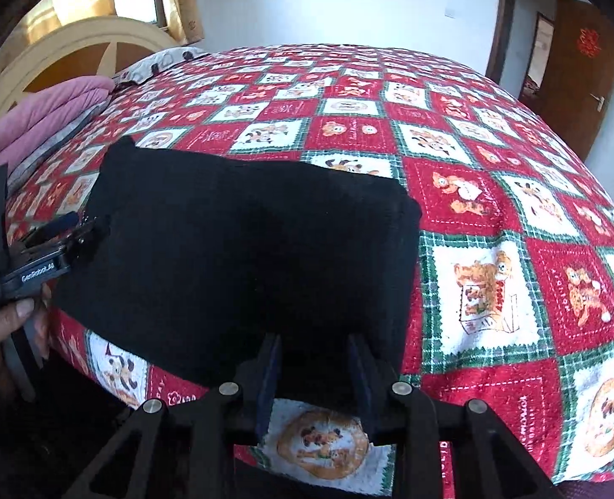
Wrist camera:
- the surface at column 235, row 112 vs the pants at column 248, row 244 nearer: the pants at column 248, row 244
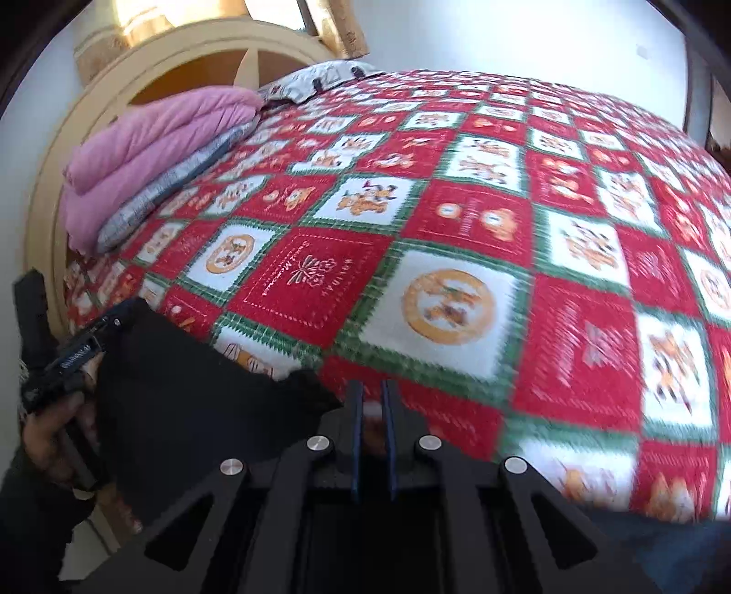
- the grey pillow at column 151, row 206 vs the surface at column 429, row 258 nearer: the surface at column 429, row 258
